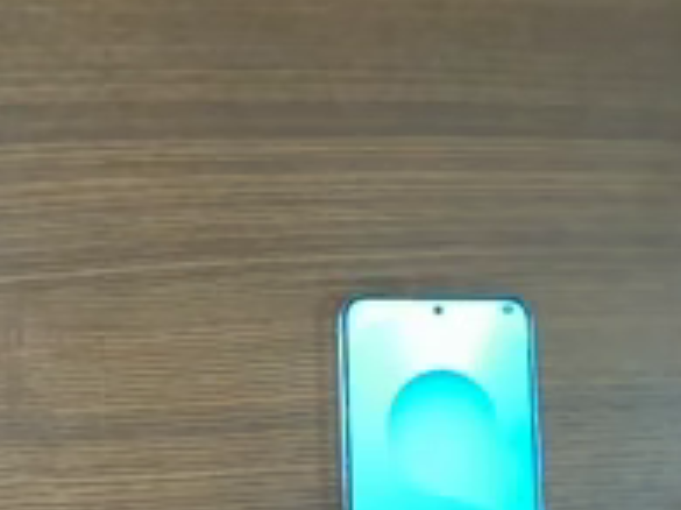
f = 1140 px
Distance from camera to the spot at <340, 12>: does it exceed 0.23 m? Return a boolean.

true

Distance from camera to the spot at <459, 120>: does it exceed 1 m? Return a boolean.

false

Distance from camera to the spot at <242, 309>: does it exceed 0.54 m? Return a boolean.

false

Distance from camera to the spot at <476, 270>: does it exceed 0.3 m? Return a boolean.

true

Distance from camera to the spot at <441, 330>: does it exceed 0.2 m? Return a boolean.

true

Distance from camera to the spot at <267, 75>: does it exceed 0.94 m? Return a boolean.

false

